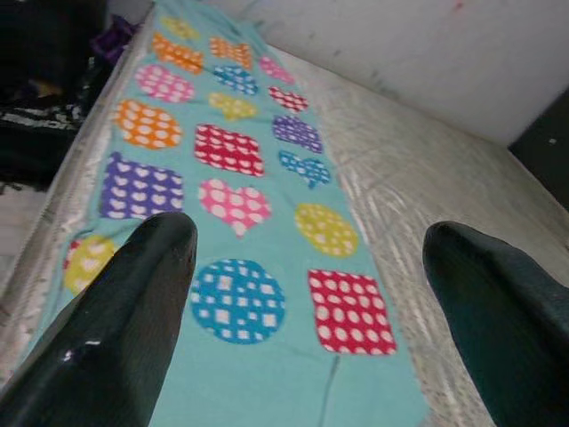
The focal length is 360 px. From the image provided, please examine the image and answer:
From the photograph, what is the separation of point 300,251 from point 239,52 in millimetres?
718

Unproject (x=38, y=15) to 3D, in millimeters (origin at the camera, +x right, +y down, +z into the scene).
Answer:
(-598, -473, 857)

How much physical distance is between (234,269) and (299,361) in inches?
5.76

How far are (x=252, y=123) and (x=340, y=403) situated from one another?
0.59 m

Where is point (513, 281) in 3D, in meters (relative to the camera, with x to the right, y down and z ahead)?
(0.043, 0.013, 0.069)

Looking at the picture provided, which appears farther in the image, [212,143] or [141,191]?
[212,143]

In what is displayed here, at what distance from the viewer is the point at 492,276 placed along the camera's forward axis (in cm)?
7.3

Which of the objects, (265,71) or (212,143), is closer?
(212,143)

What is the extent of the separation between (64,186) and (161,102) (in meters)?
0.29

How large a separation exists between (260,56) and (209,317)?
0.89m

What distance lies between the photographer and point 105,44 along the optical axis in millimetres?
1008

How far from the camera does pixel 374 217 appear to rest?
757 mm

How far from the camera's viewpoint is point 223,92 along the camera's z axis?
838mm

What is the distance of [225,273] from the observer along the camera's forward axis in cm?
48.3

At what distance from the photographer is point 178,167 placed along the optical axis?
590 millimetres

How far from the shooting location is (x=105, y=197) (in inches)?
18.73

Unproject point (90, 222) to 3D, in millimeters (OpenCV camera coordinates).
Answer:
(-244, 12, 440)

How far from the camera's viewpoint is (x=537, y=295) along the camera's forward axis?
0.06m

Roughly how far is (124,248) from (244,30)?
1.24m

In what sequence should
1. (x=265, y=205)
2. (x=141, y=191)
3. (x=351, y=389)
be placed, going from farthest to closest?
(x=265, y=205), (x=141, y=191), (x=351, y=389)

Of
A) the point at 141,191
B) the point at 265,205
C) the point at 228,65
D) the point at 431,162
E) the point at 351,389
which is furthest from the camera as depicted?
the point at 431,162

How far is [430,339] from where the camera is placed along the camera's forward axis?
1.880ft

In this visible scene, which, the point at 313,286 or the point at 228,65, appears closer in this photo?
the point at 313,286
